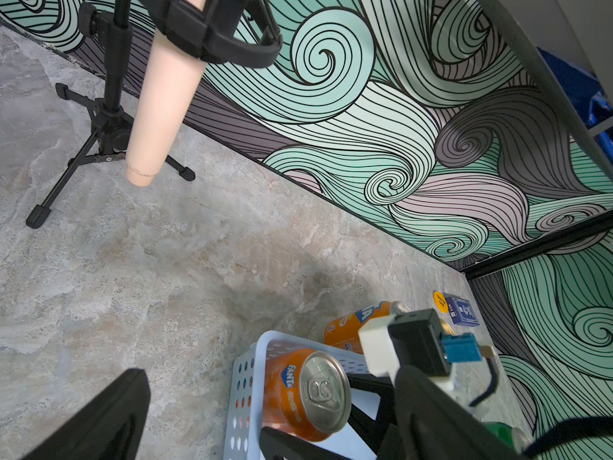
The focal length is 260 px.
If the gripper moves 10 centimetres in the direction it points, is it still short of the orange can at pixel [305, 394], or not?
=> No
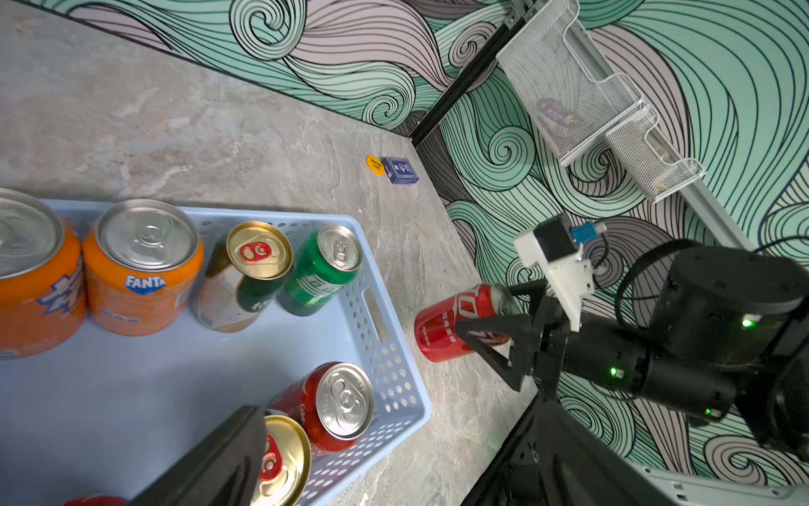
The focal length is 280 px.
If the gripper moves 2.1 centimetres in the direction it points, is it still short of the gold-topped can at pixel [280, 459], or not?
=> Yes
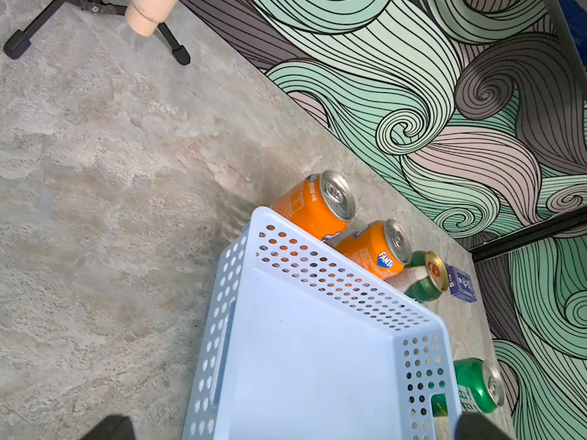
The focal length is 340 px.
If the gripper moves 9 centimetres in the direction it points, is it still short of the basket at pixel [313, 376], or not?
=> Yes
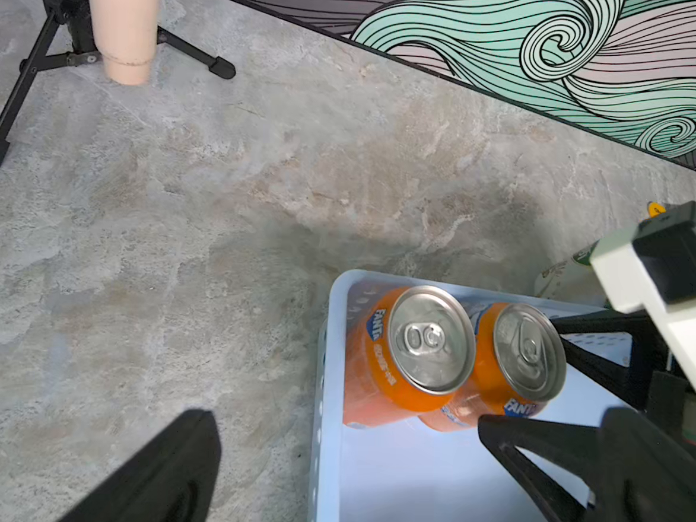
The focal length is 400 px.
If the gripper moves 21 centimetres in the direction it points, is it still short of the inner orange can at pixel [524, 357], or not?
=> No
